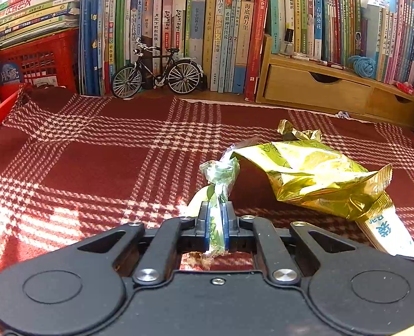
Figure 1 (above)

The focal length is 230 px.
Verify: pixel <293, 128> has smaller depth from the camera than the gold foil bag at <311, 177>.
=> No
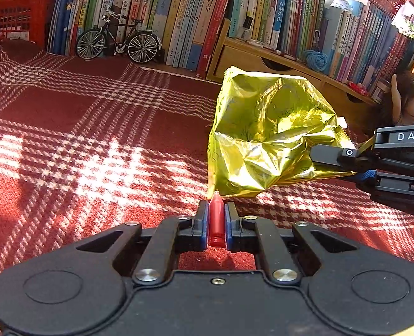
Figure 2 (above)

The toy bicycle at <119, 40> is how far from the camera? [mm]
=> About 402 millimeters
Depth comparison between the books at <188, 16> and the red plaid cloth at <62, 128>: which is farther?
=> The books
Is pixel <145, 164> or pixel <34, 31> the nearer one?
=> Pixel <145, 164>
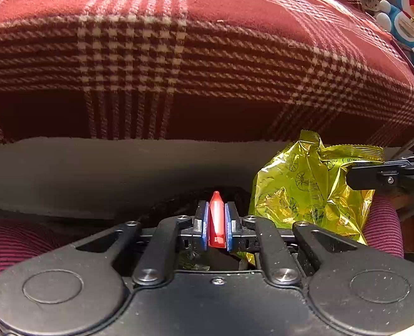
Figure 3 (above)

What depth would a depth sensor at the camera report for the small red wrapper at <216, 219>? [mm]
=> About 128 millimeters
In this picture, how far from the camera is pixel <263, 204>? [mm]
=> About 207 millimeters
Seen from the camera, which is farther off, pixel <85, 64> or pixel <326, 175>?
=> Pixel <326, 175>
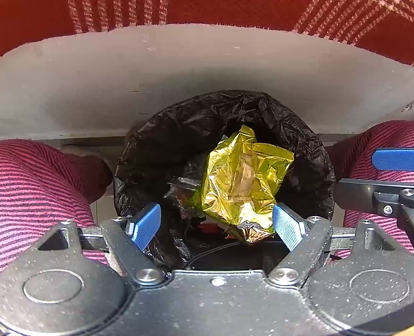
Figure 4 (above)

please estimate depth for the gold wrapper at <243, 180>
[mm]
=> About 334 millimeters
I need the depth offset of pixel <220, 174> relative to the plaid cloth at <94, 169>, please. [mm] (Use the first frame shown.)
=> About -96 millimeters
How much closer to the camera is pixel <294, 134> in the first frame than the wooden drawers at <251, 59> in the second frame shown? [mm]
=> 120 millimeters
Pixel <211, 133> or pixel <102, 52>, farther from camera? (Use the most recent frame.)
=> Pixel <211, 133>
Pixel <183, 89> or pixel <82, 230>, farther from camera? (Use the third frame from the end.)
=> Pixel <183, 89>
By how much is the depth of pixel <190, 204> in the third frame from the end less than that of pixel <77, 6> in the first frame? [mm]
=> 102 millimeters
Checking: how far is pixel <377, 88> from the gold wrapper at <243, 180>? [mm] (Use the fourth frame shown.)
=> About 337 millimeters
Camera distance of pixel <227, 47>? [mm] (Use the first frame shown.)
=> About 403 millimeters
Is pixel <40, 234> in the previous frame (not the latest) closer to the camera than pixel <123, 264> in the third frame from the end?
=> No
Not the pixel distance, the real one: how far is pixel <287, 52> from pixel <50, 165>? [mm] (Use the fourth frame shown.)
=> About 349 millimeters
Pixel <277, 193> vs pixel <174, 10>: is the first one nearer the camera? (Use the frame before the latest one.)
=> No
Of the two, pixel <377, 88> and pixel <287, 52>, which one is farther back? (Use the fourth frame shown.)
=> Pixel <377, 88>
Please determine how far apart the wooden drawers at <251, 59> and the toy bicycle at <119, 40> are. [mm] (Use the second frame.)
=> About 274 millimeters
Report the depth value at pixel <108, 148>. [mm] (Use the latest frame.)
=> About 626 millimeters
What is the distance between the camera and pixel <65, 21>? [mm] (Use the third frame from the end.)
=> About 336 millimeters
